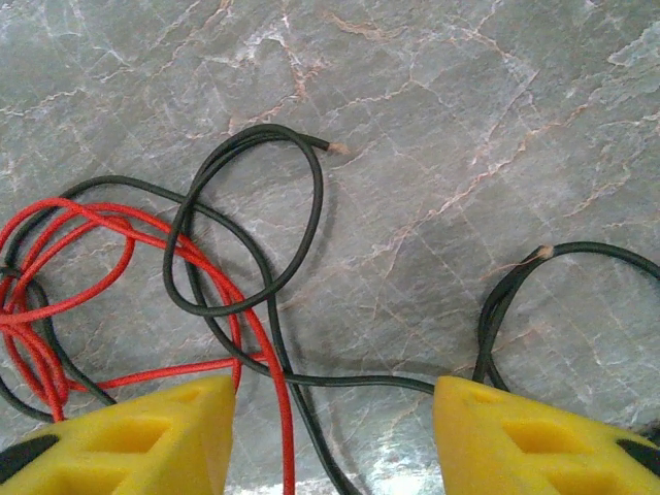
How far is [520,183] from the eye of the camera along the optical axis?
129 millimetres

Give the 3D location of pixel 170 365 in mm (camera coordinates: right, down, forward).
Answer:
(-64, 48, 157)

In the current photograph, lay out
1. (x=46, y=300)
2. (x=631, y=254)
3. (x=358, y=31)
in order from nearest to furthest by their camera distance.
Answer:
(x=631, y=254) → (x=358, y=31) → (x=46, y=300)

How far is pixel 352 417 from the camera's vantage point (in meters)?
0.140

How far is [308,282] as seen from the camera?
144 millimetres

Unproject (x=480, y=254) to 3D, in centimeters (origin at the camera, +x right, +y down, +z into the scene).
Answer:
(4.8, 0.3, 13.1)

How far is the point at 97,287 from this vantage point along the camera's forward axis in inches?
5.80

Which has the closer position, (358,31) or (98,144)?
(358,31)

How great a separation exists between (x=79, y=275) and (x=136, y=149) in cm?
5.9

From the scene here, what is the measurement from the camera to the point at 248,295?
0.150m

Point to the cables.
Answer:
(211, 271)

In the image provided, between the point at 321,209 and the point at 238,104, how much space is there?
0.170ft

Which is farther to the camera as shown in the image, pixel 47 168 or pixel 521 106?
pixel 47 168

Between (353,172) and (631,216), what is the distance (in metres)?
0.088

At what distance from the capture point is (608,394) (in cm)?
12.2

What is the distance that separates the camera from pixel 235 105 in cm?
15.2

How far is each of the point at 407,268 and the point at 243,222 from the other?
6.3cm

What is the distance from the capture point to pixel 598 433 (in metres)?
0.066
